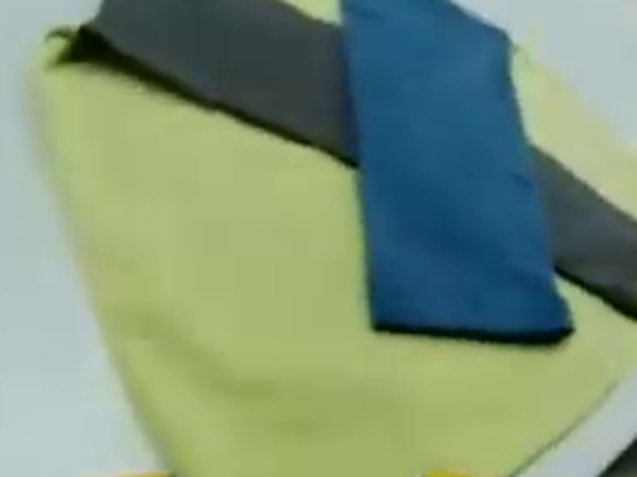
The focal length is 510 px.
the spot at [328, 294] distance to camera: 17.2 cm
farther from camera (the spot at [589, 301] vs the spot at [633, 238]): The spot at [633, 238]
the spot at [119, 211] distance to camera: 16.8 cm
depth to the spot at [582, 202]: 26.2 cm
